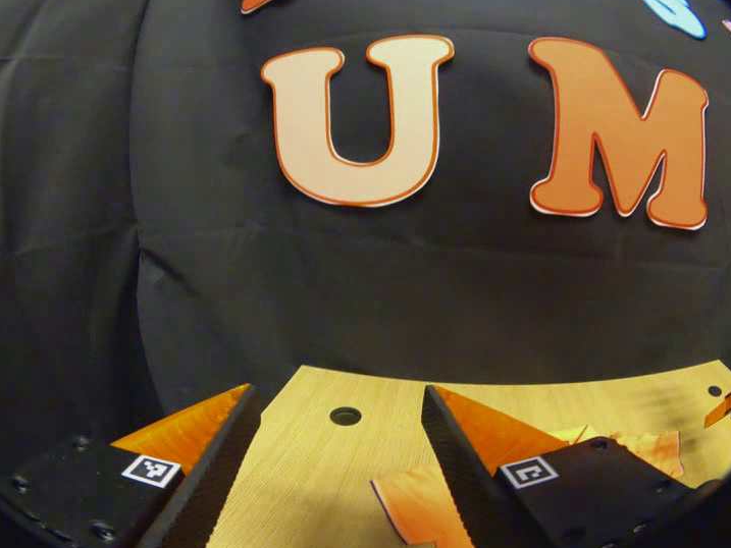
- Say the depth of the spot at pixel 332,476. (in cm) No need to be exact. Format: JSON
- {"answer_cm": 40}
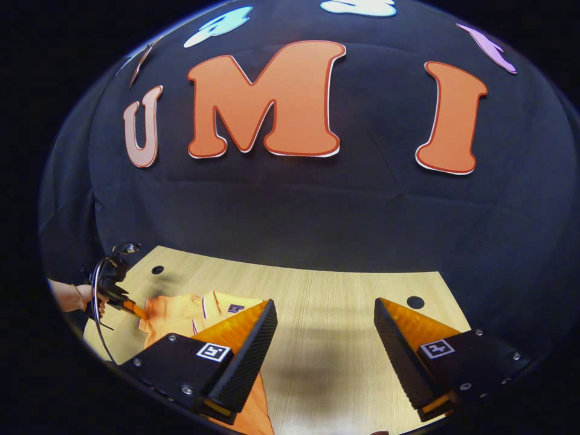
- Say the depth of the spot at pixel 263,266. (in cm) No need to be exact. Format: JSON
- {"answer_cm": 61}
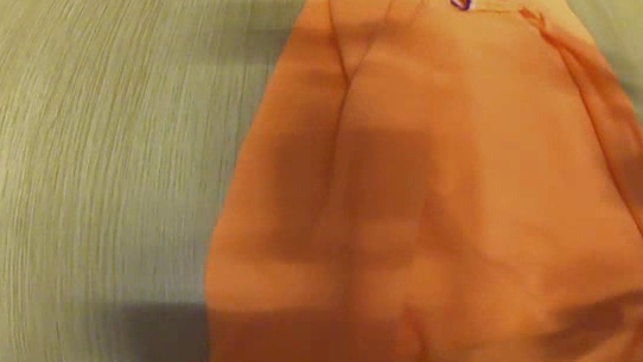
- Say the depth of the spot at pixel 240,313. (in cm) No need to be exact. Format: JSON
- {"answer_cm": 17}
